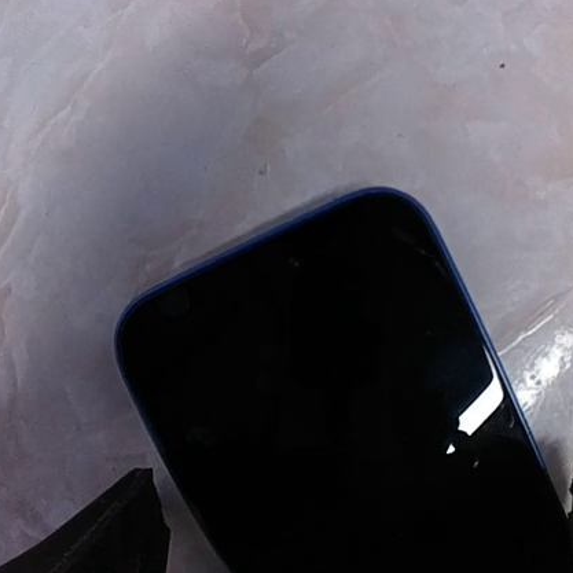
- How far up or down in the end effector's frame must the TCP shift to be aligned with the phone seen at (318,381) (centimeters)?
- 2.0 centimeters up.
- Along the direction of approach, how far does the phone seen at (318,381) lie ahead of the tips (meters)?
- 0.015 meters.
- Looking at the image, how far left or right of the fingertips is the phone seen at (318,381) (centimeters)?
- 1.0 centimeters left.
